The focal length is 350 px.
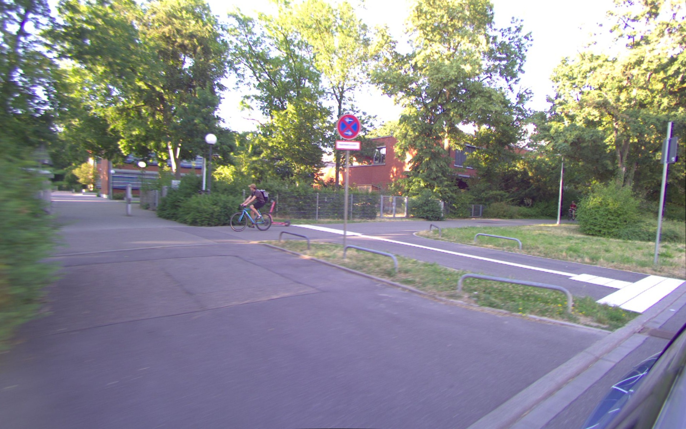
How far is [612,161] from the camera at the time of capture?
1803 centimetres

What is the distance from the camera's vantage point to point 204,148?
59.3 ft

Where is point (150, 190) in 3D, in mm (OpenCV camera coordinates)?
(-13693, -1438, 25840)

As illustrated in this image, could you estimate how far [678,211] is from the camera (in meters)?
26.0

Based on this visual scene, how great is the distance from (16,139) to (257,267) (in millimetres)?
11805

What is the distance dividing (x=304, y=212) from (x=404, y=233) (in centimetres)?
707

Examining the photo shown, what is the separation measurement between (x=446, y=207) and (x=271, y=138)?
55.4ft

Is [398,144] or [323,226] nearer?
[323,226]

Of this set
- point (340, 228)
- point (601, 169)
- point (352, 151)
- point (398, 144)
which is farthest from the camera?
point (352, 151)

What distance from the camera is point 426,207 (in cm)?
2288

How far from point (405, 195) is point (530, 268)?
16.4 m

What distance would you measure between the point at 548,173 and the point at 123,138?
42257 mm

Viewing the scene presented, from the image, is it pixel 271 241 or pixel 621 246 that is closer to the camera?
pixel 271 241

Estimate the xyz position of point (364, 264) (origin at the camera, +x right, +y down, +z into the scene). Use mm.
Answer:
(535, 1064, 7215)

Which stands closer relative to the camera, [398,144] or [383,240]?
[383,240]

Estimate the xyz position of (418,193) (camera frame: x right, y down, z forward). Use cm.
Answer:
(546, -109, 2409)

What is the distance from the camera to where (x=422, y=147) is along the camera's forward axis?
87.9 ft

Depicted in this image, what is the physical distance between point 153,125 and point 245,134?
31.5 ft

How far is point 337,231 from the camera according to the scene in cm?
1388

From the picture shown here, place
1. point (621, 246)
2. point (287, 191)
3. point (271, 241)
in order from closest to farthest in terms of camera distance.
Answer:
point (271, 241)
point (621, 246)
point (287, 191)

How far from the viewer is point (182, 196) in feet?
52.0

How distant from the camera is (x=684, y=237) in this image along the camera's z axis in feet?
48.3

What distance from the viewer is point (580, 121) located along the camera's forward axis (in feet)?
65.2
